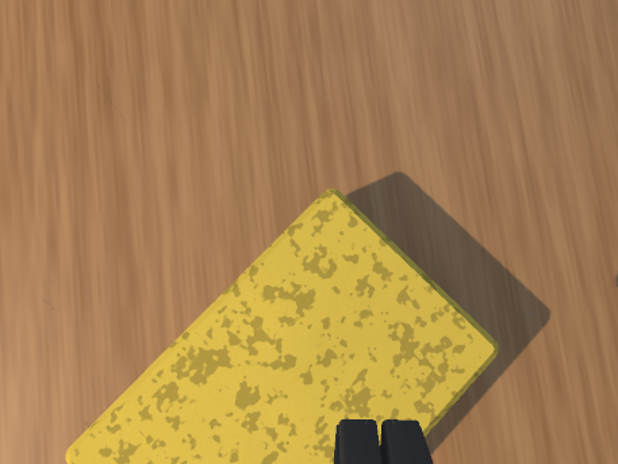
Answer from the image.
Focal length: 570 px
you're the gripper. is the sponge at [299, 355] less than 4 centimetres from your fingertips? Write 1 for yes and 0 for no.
0
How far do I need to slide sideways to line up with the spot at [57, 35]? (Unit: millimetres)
102 millimetres left, roughly.
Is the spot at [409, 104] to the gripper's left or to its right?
Right!
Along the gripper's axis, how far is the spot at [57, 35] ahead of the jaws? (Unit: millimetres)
About 130 millimetres, forward only.
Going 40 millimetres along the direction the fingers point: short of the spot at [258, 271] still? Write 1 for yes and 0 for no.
1
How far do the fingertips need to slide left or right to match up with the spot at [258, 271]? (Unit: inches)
For the spot at [258, 271]: 1.1 inches left.
